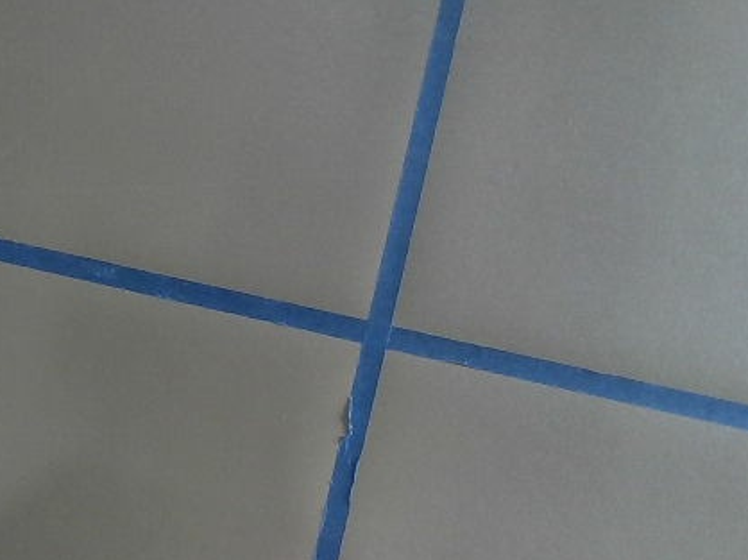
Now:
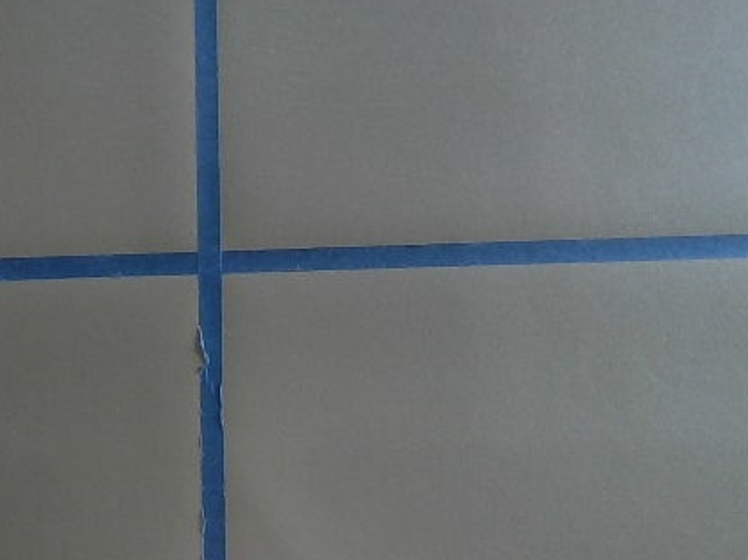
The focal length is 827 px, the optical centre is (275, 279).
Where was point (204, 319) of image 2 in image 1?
[358, 390]
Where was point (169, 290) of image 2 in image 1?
[329, 351]
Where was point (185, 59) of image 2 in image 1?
[402, 124]
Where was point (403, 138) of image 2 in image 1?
[607, 259]
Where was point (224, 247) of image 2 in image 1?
[395, 323]
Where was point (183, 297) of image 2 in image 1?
[342, 362]
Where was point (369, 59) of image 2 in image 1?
[591, 169]
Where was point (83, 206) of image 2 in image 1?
[264, 246]
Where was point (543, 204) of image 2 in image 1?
[736, 363]
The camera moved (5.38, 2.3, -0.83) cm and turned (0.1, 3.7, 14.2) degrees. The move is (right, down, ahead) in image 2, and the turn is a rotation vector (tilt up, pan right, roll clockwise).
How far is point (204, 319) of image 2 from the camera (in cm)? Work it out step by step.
Match in image 1: (358, 390)
Lens distortion: small
Without the rotation = (358, 390) rotated by (-0.1, -3.7, -14.2) degrees = (330, 374)
Disparity in x = 330 − 204 = 126 px
Pixels from centre = 330 − 275 = 55 px
Depth = (focal length × move right − pixels from centre × move ahead) / disparity = (827 × 5.38 − 55 × (-0.83)) / 126 = (4449.26 − (-45.65)) / 126 = 4494.91 / 126 = 35.7 cm
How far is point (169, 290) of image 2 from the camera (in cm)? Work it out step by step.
Match in image 1: (329, 351)
Lens distortion: small
Without the rotation = (329, 351) rotated by (-0.1, -3.7, -14.2) degrees = (292, 343)
Disparity in x = 292 − 169 = 123 px
Pixels from centre = 292 − 275 = 17 px
Depth = (focal length × move right − pixels from centre × move ahead) / disparity = (827 × 5.38 − 17 × (-0.83)) / 123 = (4449.26 − (-14.11)) / 123 = 4463.37 / 123 = 36.3 cm
